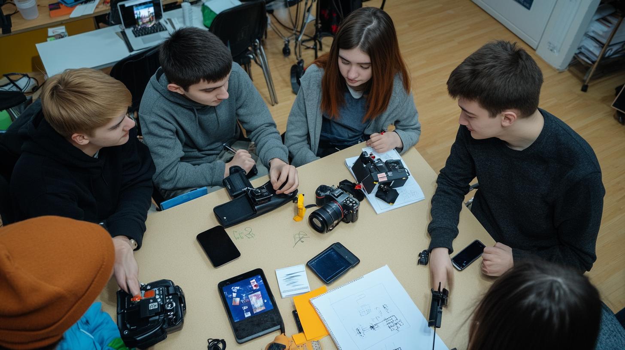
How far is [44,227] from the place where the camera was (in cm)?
83

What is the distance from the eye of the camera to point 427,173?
1.69m

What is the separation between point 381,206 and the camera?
1.55m

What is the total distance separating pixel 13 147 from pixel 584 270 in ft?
6.49

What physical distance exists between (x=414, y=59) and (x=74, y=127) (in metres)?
2.88

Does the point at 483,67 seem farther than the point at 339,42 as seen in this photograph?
No

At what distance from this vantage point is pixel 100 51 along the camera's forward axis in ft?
8.61

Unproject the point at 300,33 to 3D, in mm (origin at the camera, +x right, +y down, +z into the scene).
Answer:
(-97, -1169, 3449)

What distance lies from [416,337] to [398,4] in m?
3.73

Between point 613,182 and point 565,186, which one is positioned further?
point 613,182

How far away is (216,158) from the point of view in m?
2.02

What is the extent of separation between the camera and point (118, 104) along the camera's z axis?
1448mm

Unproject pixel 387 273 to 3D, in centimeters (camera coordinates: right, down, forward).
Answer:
(24, 32, 136)

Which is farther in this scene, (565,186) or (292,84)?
(292,84)

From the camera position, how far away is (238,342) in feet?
3.96

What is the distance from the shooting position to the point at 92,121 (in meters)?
1.38

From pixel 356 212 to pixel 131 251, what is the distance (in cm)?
77

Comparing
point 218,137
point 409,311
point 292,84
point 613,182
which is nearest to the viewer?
point 409,311

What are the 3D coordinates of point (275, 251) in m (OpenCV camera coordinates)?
(-0.13, 0.26, 1.43)

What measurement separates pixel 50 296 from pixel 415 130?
157cm

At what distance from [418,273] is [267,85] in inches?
88.3

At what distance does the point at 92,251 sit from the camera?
33.5 inches

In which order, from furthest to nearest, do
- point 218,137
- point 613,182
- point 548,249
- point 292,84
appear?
1. point 292,84
2. point 613,182
3. point 218,137
4. point 548,249
